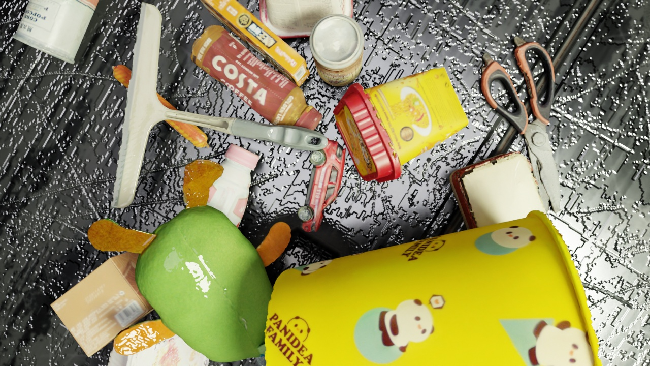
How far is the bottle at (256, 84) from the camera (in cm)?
57.9
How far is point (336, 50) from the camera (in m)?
0.515
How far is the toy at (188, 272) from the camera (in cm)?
51.4
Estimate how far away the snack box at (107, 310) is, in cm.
57.8
